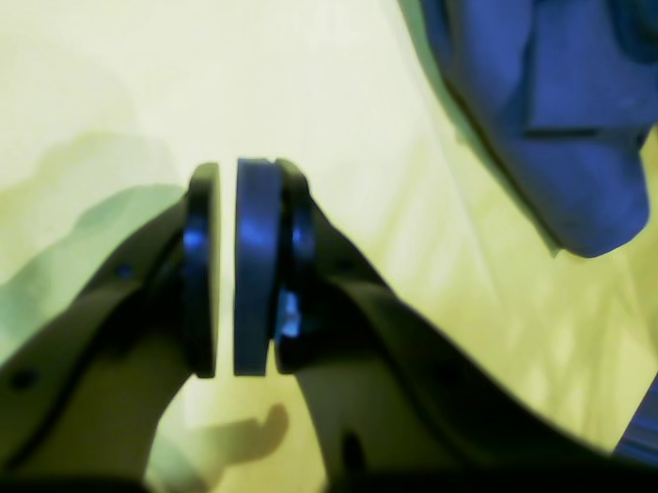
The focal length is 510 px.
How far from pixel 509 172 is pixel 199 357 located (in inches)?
7.53

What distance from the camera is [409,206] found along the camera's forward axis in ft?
0.688

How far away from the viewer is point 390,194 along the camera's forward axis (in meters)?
0.203

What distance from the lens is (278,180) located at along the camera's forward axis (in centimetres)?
10.3

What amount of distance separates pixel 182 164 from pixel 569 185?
179mm

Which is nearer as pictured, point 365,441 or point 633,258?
point 365,441

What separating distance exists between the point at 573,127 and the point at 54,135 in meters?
0.210

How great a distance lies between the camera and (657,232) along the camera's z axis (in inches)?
12.98

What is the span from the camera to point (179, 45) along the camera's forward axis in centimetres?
14.5

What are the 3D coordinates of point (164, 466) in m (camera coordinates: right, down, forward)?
(-0.049, 0.066, 0.150)

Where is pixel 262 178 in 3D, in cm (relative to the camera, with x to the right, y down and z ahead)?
(-1.4, -1.4, 10.2)

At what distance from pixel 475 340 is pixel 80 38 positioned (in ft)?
0.640

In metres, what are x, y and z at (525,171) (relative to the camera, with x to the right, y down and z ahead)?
(0.085, -0.033, 0.241)

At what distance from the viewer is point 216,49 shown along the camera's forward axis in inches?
6.05

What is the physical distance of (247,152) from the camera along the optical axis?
0.162 meters

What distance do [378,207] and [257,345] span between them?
0.108 m

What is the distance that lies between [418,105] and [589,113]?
0.080 metres

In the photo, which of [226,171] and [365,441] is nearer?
[365,441]

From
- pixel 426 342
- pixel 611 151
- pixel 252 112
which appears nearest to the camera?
pixel 426 342

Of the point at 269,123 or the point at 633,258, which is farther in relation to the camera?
the point at 633,258

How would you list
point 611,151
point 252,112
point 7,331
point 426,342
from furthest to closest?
point 611,151 > point 252,112 > point 7,331 > point 426,342

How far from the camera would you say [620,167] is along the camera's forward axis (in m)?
0.260

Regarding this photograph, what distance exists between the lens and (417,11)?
20.9cm
